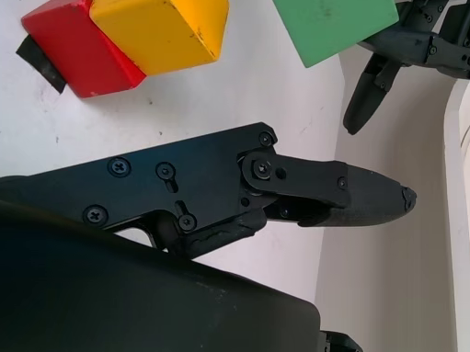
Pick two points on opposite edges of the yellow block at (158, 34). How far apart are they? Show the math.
Physical size ≈ 6.0 cm
Edge pixels: (107, 34), (223, 34)
Size in pixels = 223 - 107 = 116 px
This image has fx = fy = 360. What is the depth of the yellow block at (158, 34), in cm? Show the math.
Depth = focal length · physical size / size in pixels = 360 · 6.0 / 116 = 18.6 cm
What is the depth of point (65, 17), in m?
0.184
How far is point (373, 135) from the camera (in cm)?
115.3
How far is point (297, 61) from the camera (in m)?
0.671
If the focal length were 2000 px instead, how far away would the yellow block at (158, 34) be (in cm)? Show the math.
Depth = focal length · physical size / size in pixels = 2000 · 6.0 / 116 = 103.4 cm
